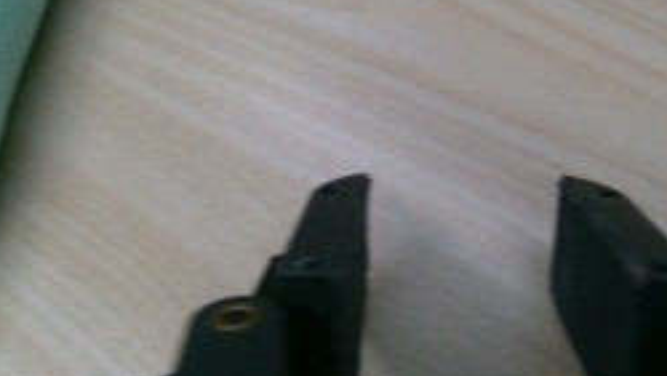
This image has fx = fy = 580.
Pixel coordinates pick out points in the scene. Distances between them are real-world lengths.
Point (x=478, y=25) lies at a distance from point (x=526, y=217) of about 5.2 centimeters.
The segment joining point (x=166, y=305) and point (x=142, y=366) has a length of 1.2 centimeters.
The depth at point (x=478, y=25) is 13.9 centimeters.
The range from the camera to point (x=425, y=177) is 12.2 centimeters.
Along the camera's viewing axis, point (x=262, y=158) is 13.1 centimeters out.
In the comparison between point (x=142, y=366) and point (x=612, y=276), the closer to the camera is point (x=612, y=276).
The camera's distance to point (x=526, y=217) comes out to 11.4 centimeters.
